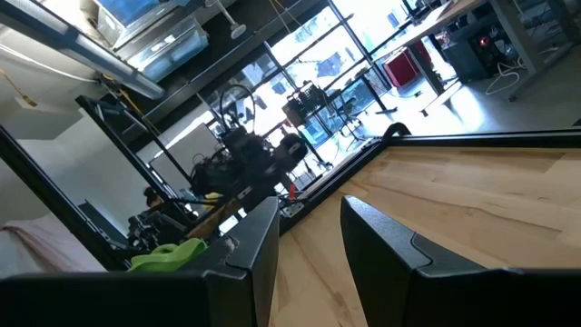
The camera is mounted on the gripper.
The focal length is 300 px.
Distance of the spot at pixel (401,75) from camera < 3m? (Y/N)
N
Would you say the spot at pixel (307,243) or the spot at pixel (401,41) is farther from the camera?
the spot at pixel (401,41)
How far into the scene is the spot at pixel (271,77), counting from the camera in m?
roughly 4.40m
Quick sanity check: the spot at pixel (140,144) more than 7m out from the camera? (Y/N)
N
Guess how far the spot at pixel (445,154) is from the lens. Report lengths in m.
roughly 0.56m
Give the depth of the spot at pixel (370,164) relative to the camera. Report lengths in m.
roughly 0.78m
